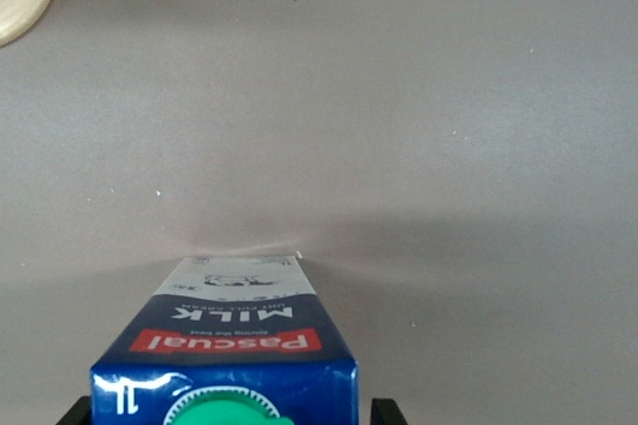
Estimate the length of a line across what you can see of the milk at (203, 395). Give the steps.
Physical size ≈ 7.0 cm
Endpoints: (91, 397), (358, 394)
Size in the image = sqrt((358 - 91)^2 + (397 - 394)^2) = 267 px
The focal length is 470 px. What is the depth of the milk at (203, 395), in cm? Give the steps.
Distance = focal length * physical size / size in the image = 470 * 7.0 / 267 = 12.3 cm
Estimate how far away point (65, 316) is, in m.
0.315
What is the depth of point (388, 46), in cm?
29.9
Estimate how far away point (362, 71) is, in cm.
30.0
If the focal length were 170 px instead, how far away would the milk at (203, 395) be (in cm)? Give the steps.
Distance = focal length * physical size / size in the image = 170 * 7.0 / 267 = 4.5 cm
